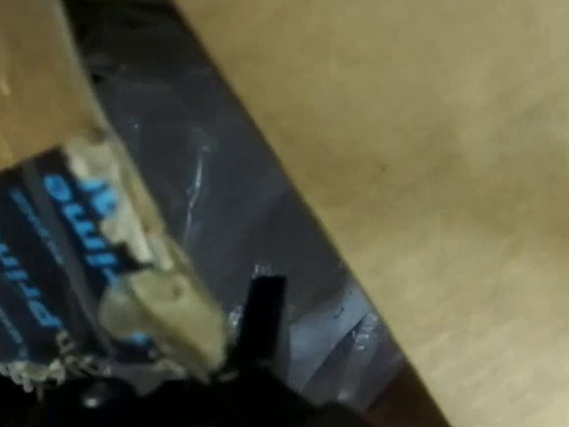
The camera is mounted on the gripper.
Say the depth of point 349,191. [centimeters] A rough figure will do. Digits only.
13
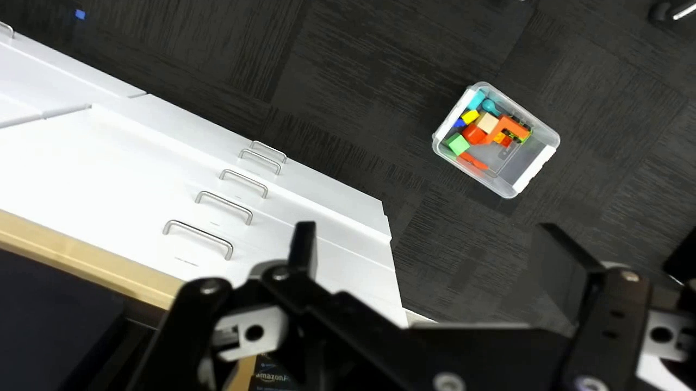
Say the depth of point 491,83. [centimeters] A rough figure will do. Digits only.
132
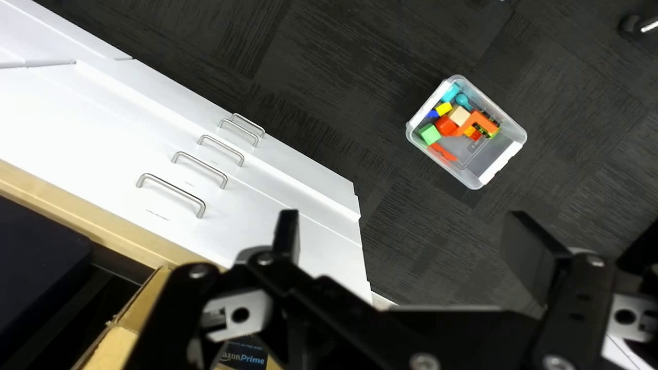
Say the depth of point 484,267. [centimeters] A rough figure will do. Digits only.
156
